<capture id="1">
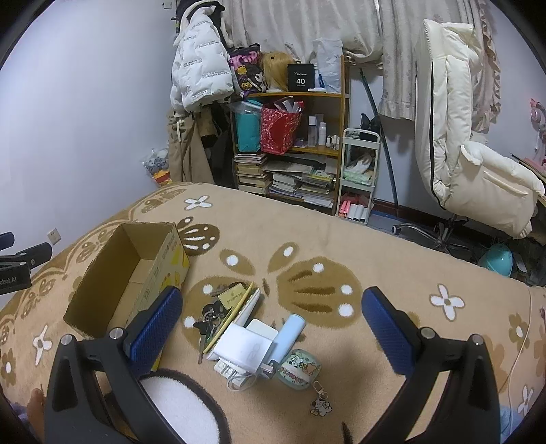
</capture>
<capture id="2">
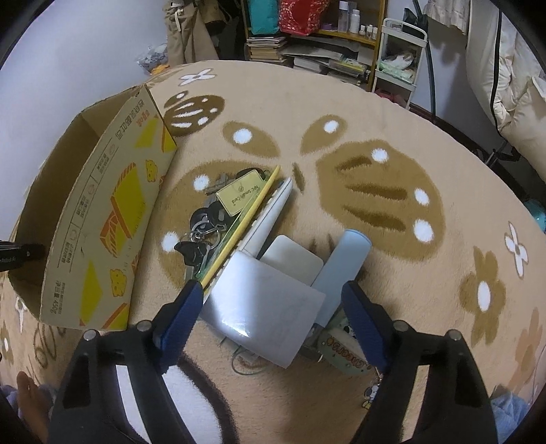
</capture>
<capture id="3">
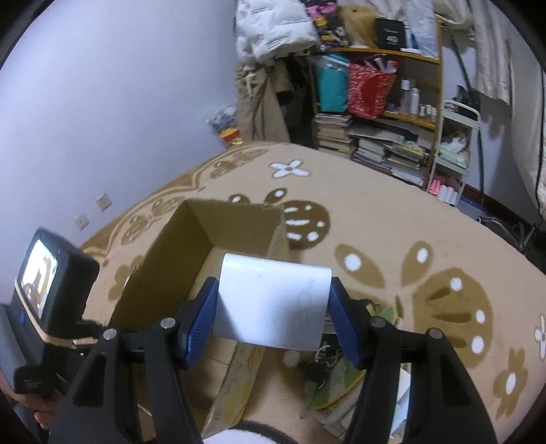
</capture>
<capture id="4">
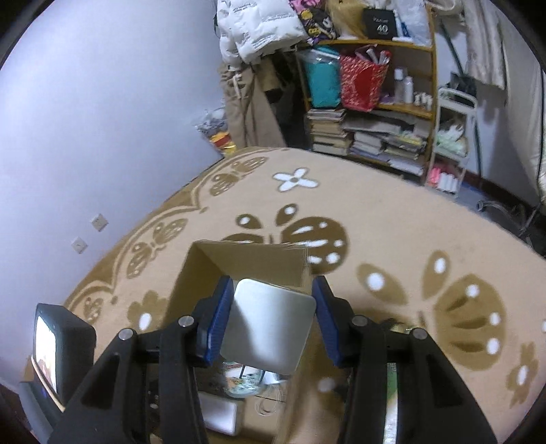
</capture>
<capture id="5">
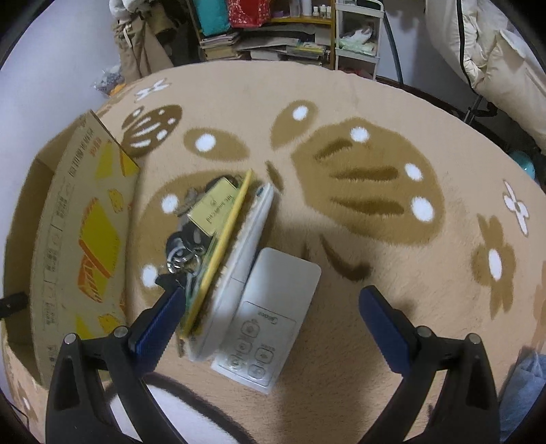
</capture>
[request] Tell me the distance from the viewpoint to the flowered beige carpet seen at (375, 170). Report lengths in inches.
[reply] ~7 inches.
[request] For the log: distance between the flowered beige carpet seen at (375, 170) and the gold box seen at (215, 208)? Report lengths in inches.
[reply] ~6 inches.
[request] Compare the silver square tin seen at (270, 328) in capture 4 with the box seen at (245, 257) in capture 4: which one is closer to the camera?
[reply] The silver square tin.
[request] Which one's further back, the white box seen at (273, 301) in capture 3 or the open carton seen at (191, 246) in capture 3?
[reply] The open carton.
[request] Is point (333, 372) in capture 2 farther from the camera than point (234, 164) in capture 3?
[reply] No.
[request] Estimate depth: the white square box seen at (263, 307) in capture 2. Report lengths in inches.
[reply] ~4 inches.
